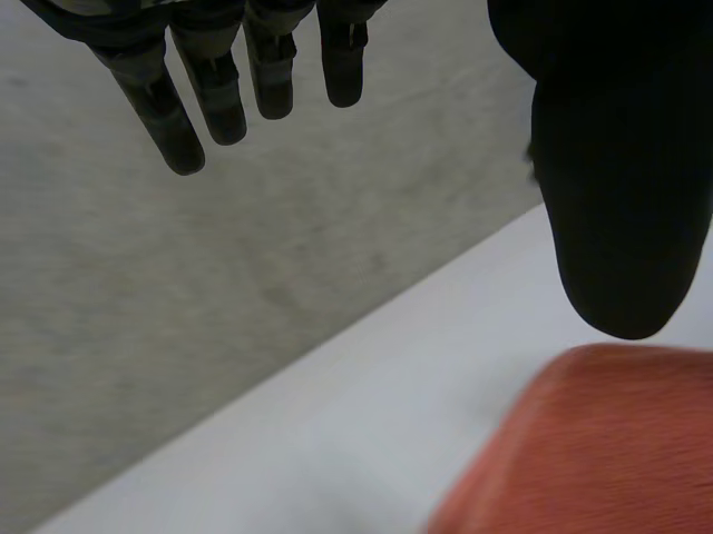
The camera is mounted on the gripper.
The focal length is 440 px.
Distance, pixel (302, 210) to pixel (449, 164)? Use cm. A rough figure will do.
about 31 centimeters
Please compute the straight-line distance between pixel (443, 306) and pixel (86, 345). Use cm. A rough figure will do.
about 48 centimeters
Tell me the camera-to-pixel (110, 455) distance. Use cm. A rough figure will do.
about 57 centimeters
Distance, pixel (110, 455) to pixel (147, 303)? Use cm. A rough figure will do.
about 20 centimeters
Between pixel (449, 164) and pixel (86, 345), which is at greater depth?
pixel (449, 164)
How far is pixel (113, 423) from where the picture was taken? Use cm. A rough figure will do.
about 57 centimeters
